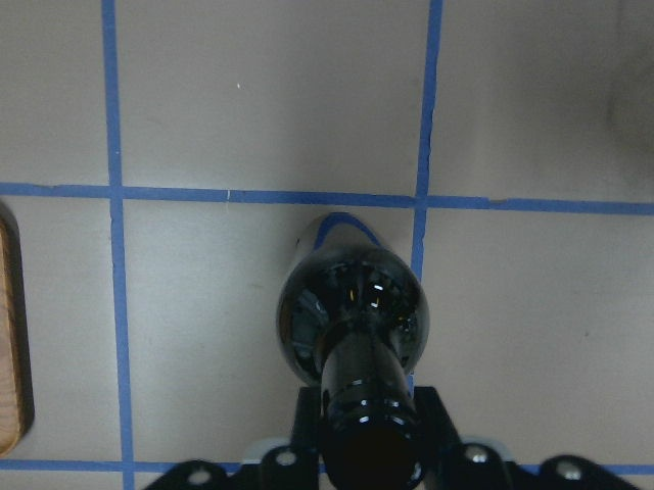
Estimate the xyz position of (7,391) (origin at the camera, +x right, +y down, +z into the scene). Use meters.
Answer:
(-0.271, 0.124, 0.394)

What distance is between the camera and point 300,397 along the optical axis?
150mm

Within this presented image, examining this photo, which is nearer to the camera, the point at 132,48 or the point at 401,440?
the point at 401,440

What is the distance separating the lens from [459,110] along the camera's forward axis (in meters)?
0.367

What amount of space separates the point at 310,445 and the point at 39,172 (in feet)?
1.136

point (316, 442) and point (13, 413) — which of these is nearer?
point (316, 442)

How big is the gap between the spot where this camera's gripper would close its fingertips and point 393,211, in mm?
238

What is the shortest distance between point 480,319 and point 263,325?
18.3cm

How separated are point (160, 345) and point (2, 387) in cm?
13.8

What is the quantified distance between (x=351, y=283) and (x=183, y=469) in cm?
10.5

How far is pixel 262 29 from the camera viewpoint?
13.84 inches

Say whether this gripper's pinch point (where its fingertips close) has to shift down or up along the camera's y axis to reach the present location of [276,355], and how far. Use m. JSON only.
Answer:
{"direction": "down", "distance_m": 0.036}

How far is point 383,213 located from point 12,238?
0.968 feet

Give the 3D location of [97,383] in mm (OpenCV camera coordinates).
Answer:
(-197, 118, 398)

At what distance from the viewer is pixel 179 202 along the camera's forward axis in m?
0.373

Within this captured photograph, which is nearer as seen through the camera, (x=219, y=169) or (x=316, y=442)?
(x=316, y=442)

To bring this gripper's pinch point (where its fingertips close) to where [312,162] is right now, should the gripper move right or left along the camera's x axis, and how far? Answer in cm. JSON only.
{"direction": "left", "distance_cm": 2.7}

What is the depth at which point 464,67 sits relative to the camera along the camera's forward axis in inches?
14.23

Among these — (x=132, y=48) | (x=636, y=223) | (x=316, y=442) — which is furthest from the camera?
(x=636, y=223)

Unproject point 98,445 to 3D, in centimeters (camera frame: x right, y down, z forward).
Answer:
(-20.2, 17.5, 40.8)

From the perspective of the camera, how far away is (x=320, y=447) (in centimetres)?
12.8

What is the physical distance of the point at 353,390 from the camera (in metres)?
0.137

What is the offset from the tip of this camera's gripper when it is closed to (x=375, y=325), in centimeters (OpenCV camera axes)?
(0.6, -2.6, 2.7)

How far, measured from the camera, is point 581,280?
1.300 ft

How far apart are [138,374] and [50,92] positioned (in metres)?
0.233

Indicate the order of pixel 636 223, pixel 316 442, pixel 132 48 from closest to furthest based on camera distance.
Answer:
pixel 316 442 < pixel 132 48 < pixel 636 223

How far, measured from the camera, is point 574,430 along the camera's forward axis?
16.60 inches
